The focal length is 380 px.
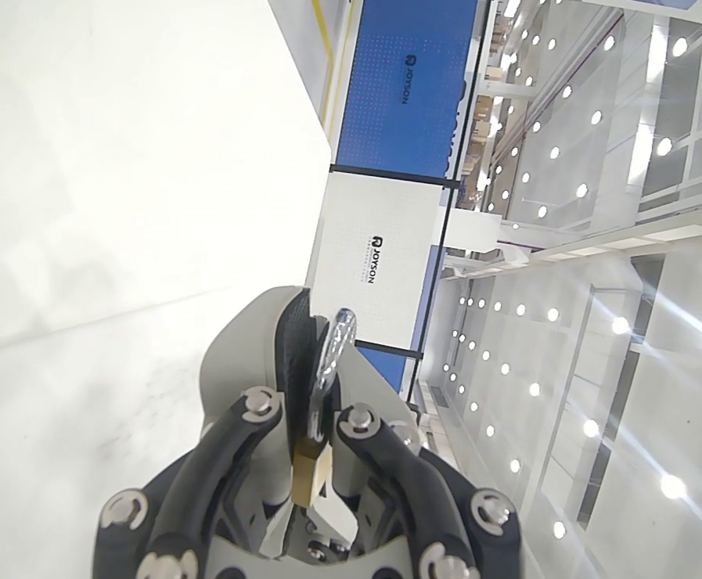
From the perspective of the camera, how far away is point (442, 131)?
302.4cm

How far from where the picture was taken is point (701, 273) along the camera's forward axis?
424.4cm

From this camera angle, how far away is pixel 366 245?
10.259 feet

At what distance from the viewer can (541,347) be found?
20.385 ft

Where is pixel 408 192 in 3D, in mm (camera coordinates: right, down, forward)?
(446, -763, 3073)

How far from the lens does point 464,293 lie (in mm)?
7615

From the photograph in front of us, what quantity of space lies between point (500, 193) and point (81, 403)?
8135 mm

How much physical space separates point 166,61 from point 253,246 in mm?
213

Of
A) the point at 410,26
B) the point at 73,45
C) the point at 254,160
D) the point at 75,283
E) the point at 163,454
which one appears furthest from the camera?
the point at 410,26

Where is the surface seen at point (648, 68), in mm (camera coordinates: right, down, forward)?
(3674, -2733, 4852)

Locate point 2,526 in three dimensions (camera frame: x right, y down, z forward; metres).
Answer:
(-0.177, 0.119, 0.156)

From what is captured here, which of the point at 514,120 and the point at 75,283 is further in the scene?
the point at 514,120

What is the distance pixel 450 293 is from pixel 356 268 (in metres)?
4.96

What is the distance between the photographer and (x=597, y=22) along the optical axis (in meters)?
5.47

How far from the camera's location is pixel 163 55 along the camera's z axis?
0.22 m

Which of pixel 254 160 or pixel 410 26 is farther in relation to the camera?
pixel 410 26

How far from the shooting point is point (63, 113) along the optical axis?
163mm

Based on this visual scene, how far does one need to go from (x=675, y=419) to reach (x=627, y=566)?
6.134ft

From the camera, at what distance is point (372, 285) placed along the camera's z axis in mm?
3130

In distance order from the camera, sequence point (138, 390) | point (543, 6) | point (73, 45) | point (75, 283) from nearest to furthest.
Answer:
point (73, 45)
point (75, 283)
point (138, 390)
point (543, 6)

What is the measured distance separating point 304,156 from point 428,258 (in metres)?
2.63

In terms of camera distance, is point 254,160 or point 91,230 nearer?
point 91,230

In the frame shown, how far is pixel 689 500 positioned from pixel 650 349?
1684mm
